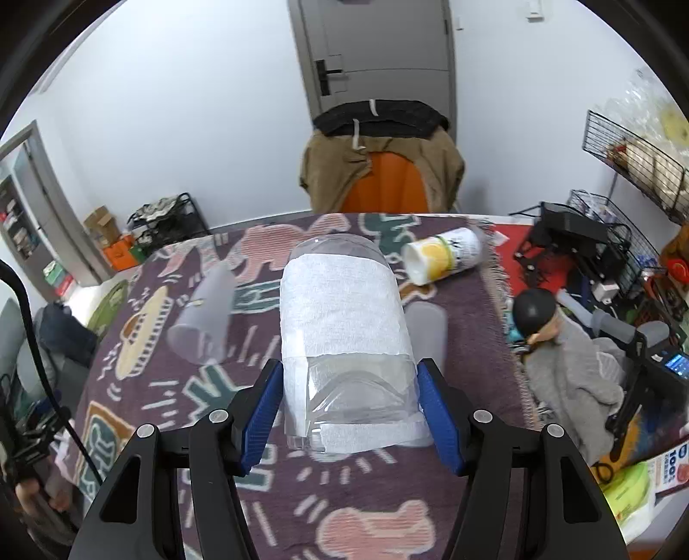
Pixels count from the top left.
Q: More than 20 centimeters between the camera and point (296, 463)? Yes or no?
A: Yes.
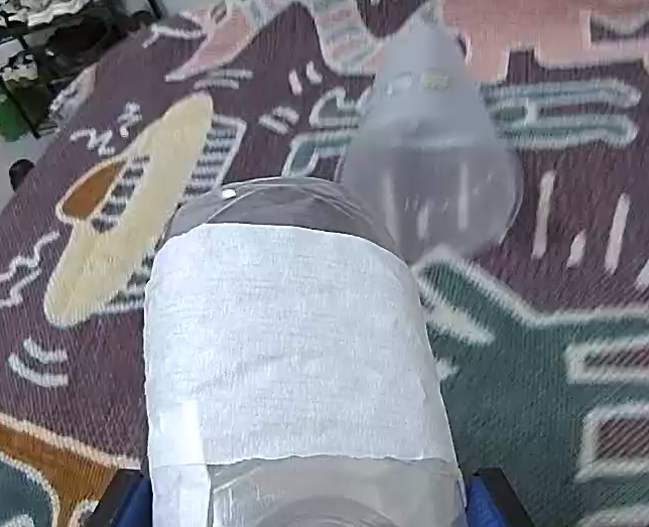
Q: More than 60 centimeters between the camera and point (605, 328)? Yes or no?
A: No.
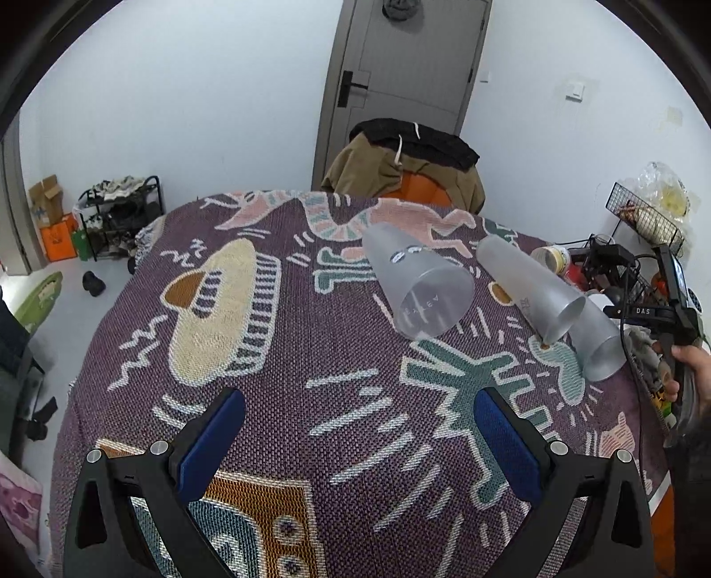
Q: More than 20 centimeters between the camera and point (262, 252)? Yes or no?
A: Yes.
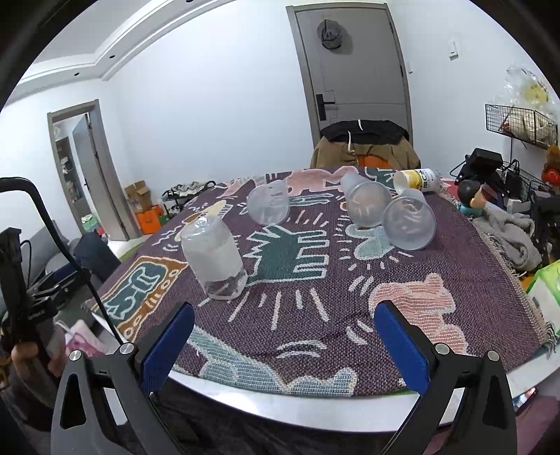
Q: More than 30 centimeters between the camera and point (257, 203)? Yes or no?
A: Yes.
